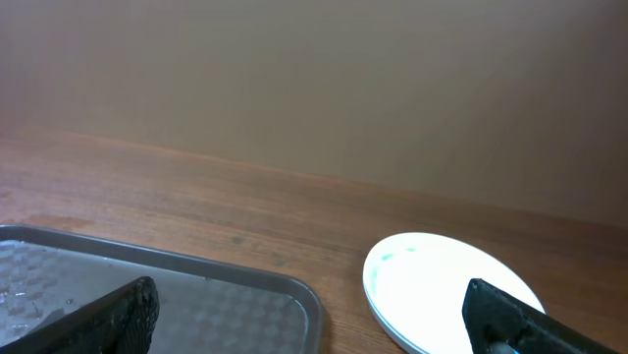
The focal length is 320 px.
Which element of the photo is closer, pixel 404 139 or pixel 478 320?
pixel 478 320

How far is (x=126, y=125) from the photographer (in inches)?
26.45

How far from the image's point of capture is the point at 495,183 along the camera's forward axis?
1.922ft

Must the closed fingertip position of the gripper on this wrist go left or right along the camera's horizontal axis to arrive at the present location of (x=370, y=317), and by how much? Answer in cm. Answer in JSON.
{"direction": "right", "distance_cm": 6.1}

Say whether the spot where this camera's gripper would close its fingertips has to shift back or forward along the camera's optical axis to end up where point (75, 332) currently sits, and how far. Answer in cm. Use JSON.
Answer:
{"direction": "back", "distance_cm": 3.2}

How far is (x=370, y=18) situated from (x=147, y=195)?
452 millimetres

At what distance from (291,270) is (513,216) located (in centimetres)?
43.2

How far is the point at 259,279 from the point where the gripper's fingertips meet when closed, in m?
0.270

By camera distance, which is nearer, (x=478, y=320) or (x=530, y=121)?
(x=478, y=320)

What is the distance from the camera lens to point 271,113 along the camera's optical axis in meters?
0.605

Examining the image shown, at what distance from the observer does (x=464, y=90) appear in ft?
1.744

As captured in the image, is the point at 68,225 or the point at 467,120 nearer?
the point at 68,225

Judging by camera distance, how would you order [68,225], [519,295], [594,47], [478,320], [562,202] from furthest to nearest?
[562,202] → [594,47] → [68,225] → [519,295] → [478,320]

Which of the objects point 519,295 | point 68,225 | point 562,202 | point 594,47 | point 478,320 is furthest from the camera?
point 562,202

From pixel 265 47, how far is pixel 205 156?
0.251m

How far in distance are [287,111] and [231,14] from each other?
0.190 m

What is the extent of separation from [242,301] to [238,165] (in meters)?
0.350

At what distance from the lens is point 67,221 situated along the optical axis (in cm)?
41.4

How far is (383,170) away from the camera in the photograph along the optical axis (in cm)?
61.3

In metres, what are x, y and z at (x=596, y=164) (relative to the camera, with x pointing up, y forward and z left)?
(0.019, 0.543, -0.491)

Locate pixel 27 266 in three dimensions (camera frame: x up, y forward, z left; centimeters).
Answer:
(-9.6, 33.3, 29.9)

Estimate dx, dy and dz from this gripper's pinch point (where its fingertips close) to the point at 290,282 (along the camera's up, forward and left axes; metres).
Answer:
(-0.080, 0.249, 0.022)

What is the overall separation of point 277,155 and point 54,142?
455 mm

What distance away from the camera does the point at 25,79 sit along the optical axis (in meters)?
0.670

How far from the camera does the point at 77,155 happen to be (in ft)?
1.951

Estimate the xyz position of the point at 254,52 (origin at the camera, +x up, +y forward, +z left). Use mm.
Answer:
(219, 565, 100)

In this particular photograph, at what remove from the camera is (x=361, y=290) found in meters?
0.362
